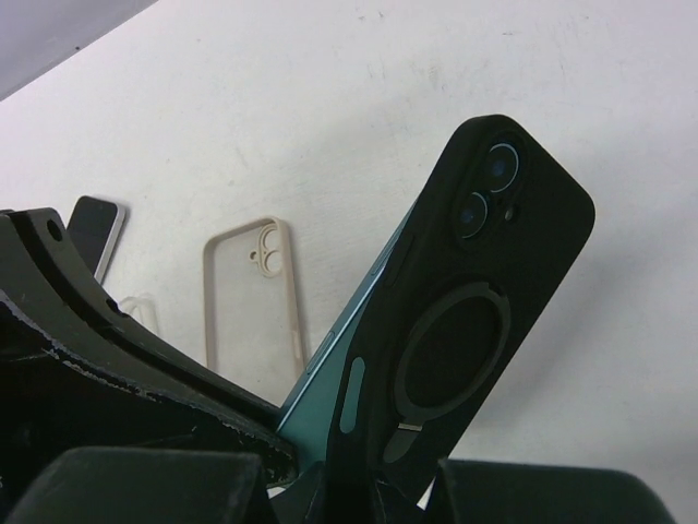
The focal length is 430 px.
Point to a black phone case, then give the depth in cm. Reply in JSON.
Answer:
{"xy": [480, 295], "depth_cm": 12.2}

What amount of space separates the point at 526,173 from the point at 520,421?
0.533 ft

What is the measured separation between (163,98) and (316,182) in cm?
15.1

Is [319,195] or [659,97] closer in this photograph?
[659,97]

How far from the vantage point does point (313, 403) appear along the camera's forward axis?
0.404 ft

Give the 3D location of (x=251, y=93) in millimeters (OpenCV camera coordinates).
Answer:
(-65, -114, 293)

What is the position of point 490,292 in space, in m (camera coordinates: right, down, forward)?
(0.041, 0.009, 0.123)

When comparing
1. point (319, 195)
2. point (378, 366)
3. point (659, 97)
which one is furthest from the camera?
point (319, 195)

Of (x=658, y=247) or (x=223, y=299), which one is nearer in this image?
(x=658, y=247)

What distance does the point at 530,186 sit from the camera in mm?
118

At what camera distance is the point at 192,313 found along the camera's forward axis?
31.5 cm

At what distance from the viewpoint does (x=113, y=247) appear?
1.141 ft

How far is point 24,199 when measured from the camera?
0.393m

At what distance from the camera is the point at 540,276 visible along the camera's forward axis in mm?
132

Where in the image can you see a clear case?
(136,312)

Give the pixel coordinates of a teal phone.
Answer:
(327, 404)

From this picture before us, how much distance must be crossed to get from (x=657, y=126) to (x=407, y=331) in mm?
180

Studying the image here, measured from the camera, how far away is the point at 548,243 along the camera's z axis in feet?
0.422

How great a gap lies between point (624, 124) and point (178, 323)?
307 mm

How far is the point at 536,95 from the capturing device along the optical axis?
22.3cm
